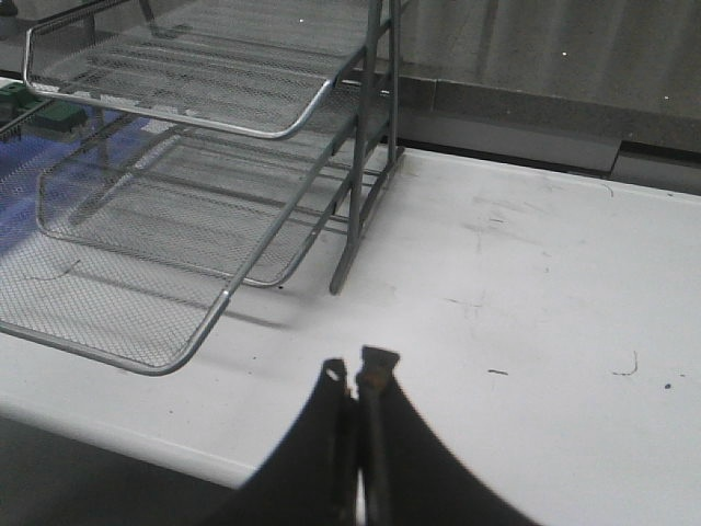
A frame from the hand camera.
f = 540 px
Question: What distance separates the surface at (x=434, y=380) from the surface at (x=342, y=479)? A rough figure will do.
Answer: 35 cm

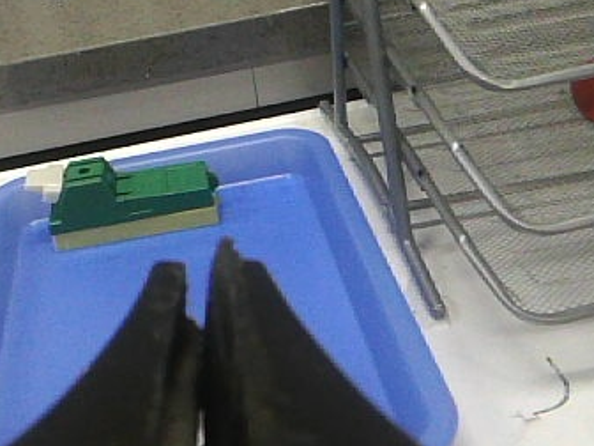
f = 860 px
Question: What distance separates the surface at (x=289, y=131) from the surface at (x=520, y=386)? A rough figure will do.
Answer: 27 cm

